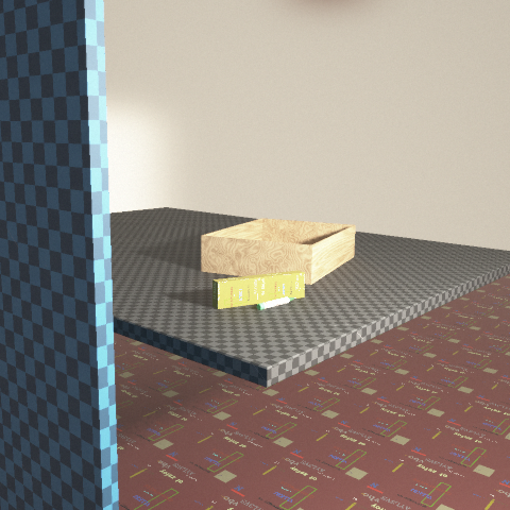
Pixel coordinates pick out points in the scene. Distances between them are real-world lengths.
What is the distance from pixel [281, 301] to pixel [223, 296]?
11.0 centimetres
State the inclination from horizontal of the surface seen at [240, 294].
90 degrees
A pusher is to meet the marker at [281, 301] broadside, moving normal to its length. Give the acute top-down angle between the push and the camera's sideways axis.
46 degrees
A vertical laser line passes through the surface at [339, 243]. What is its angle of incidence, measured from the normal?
90 degrees
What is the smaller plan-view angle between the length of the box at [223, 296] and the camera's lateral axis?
29 degrees
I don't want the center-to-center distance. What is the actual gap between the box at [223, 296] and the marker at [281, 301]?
1.2 centimetres
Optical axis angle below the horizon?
11 degrees
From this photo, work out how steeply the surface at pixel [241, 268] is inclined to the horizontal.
90 degrees
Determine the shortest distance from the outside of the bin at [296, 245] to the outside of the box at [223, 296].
9.6 centimetres
